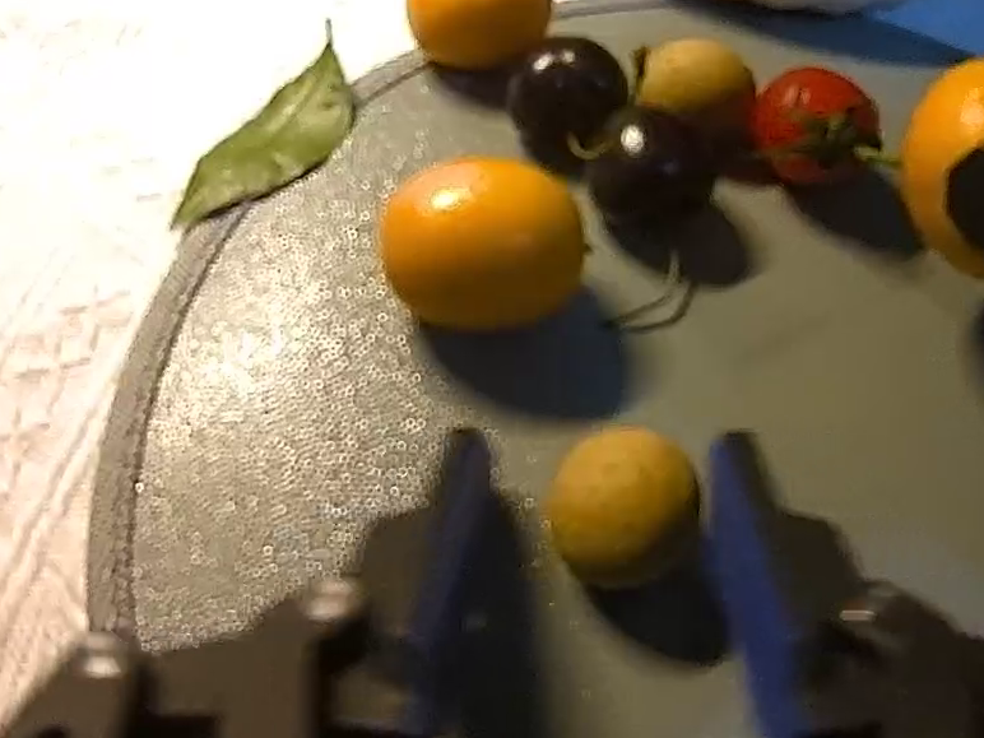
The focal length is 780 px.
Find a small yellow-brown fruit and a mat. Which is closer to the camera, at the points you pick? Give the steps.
Small yellow-brown fruit: pixel (622, 506), depth ≈ 10.9 cm
Mat: pixel (295, 434), depth ≈ 13.0 cm
Compare the depths: 10.9 < 13.0
Closer: small yellow-brown fruit
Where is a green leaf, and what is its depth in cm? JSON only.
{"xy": [269, 140], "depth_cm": 17.2}
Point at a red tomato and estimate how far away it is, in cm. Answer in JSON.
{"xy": [811, 124], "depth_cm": 16.3}
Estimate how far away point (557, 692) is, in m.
0.109
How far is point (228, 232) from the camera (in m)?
0.155
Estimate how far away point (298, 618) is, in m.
0.073
